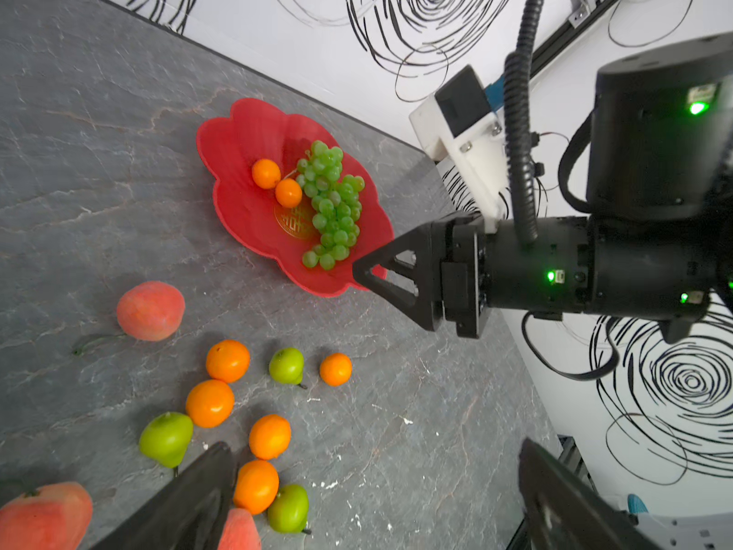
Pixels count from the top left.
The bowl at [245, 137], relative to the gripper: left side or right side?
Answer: left
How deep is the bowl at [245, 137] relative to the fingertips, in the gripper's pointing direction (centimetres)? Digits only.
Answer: 33.3
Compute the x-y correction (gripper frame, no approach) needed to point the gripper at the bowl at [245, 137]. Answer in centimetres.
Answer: left by 15.0, up by 6.4
